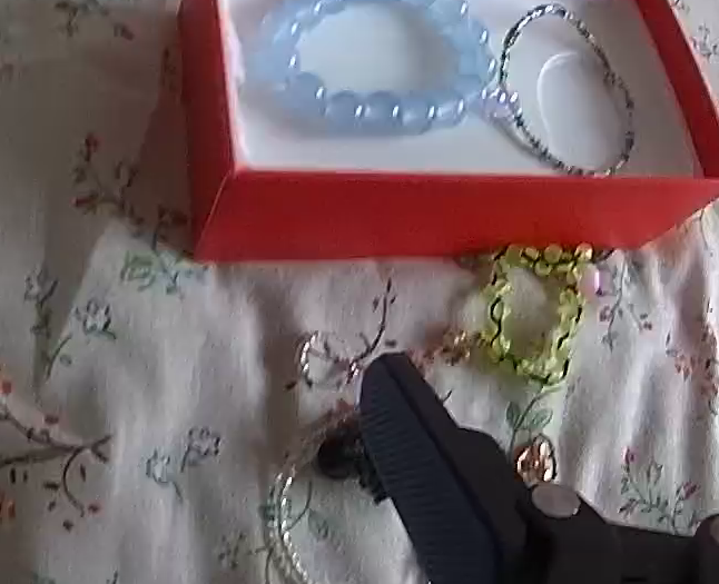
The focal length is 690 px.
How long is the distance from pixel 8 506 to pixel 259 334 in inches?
3.33

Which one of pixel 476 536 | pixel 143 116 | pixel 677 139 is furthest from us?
pixel 677 139

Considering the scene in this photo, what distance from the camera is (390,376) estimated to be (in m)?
0.11

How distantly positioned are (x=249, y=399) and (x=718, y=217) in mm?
218

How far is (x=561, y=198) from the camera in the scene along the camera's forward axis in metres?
0.19

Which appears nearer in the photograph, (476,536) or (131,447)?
(476,536)

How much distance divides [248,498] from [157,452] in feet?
0.09

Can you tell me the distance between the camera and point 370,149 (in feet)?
0.59

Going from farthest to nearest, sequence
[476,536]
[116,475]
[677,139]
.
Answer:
1. [677,139]
2. [116,475]
3. [476,536]

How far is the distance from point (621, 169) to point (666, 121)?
3.2 centimetres

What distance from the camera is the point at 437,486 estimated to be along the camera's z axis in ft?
0.31

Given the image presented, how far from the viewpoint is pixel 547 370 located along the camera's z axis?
8.68 inches

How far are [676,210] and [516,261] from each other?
0.06 metres

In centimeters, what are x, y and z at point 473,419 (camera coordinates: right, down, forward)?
(3.8, 4.1, 21.6)

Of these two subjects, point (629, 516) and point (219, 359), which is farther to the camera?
point (629, 516)

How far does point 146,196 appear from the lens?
0.19 m

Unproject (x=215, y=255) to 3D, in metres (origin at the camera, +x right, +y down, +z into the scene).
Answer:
(-0.040, -0.010, 0.189)

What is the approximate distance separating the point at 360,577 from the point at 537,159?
13.3 centimetres

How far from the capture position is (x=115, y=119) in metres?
0.19

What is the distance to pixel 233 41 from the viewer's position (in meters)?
0.17

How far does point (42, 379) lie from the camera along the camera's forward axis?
0.17 metres

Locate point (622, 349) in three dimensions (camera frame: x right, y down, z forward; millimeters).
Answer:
(99, 24, 242)

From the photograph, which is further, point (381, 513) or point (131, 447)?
point (381, 513)
